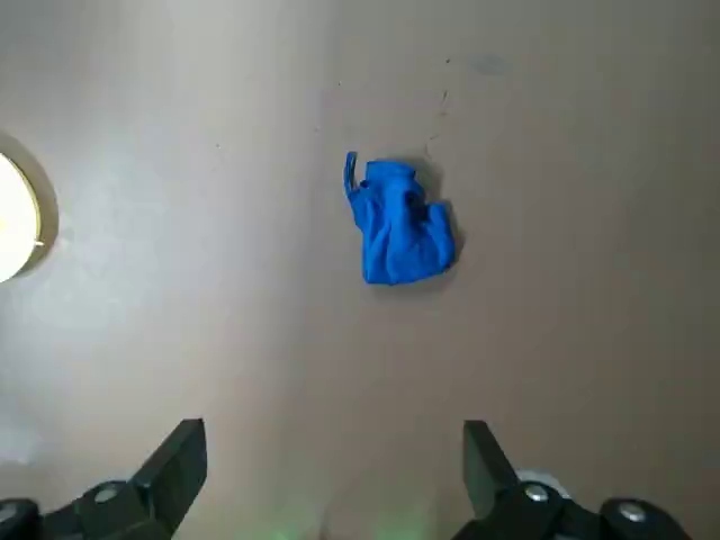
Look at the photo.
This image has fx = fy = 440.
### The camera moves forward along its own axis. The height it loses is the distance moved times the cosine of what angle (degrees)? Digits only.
14

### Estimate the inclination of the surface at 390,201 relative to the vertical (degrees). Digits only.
49

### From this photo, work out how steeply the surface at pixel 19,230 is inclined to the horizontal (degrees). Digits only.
5

